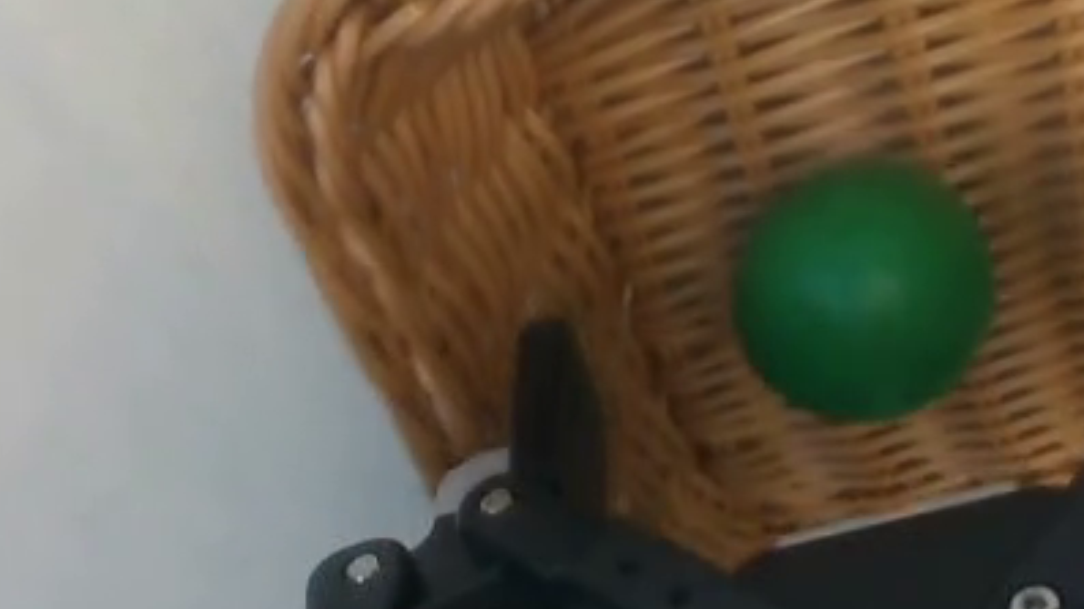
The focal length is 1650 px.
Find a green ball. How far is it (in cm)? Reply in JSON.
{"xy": [866, 285], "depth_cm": 25.8}
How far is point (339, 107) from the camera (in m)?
0.223
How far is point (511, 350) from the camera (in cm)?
27.7
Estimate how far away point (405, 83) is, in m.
0.238
